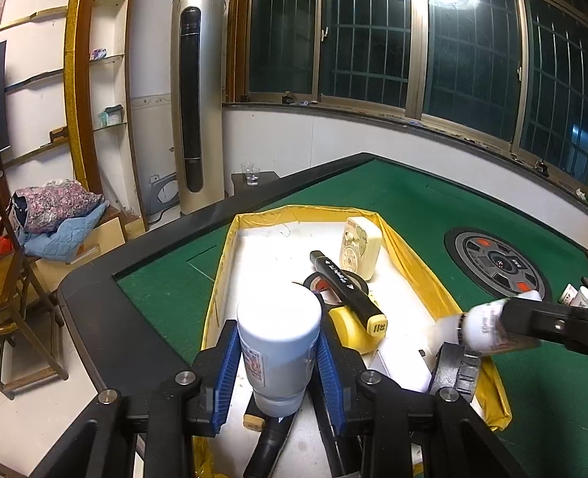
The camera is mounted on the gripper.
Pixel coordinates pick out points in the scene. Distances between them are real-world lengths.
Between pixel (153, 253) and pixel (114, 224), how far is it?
about 128 centimeters
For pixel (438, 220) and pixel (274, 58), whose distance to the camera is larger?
pixel (274, 58)
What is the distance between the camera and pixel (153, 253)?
about 28 centimeters
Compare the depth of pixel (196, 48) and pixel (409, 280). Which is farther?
pixel (196, 48)
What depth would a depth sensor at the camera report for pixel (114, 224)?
about 124 centimeters
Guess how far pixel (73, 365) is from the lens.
about 76 centimeters
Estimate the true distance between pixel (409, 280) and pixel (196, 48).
about 174 centimeters
